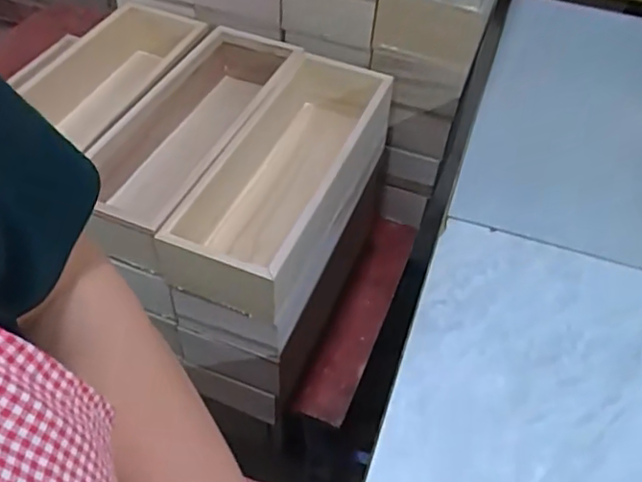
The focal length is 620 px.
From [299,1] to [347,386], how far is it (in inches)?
16.02

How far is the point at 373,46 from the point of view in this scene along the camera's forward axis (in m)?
0.640

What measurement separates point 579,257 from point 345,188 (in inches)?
8.14

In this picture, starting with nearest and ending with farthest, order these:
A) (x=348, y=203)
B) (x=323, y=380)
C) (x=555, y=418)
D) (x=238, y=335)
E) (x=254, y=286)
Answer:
(x=555, y=418) < (x=254, y=286) < (x=238, y=335) < (x=348, y=203) < (x=323, y=380)

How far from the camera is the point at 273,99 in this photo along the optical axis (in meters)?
0.581

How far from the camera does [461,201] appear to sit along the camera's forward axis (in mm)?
529

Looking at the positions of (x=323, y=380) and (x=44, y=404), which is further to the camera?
(x=323, y=380)

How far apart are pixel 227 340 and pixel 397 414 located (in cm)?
19.9

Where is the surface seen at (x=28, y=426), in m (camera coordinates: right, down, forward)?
(-0.079, 0.050, 0.168)

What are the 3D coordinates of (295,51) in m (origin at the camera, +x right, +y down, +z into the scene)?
(-0.027, -0.198, 0.644)

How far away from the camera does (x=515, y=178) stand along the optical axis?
0.586 meters

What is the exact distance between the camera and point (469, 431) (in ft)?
1.296

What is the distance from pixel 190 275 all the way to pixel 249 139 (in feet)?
0.461

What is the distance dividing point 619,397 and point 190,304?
1.086ft

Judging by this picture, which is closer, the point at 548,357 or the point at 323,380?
the point at 548,357

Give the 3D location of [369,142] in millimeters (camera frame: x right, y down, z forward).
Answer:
(47, -95, 598)

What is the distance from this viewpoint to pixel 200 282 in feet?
1.601

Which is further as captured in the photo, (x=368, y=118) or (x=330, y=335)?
(x=330, y=335)

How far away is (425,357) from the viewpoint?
16.71 inches

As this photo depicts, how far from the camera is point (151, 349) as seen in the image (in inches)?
12.58

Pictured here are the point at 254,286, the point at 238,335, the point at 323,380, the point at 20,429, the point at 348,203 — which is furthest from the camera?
the point at 323,380

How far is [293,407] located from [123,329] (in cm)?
37.8

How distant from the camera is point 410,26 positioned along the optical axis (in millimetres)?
626
